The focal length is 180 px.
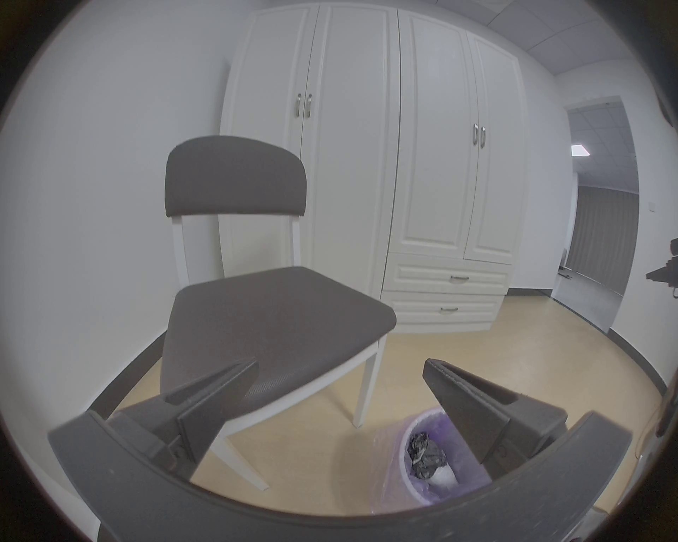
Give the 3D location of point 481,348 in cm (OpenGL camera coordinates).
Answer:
(79.0, -42.3, -80.3)

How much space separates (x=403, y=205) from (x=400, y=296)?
1.409 feet

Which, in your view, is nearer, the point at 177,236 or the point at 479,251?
the point at 177,236

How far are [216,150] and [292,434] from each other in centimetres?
80.3

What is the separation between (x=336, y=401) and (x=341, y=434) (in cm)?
12.6

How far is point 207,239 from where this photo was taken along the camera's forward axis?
931mm

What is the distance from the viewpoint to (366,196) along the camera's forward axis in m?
0.719

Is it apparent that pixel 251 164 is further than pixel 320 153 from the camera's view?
No

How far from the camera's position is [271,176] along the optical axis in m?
0.449

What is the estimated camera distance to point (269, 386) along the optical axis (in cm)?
17.2

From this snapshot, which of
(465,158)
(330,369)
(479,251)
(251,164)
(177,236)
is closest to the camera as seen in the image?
(330,369)

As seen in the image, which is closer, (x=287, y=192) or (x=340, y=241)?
(x=287, y=192)

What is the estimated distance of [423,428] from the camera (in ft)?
0.957

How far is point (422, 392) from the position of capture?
594mm

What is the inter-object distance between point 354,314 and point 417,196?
2.102 ft

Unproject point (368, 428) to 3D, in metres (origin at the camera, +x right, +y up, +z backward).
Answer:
(0.093, -0.495, -0.466)

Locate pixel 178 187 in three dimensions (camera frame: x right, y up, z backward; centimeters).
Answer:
(-35.4, 18.8, -30.0)

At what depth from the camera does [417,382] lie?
2.107ft

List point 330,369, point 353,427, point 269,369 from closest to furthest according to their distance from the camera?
point 269,369 < point 330,369 < point 353,427

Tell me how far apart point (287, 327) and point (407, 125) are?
0.856 meters

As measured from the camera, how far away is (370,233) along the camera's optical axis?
77.0 cm

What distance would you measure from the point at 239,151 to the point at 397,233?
0.656 m

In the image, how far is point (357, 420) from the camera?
456mm
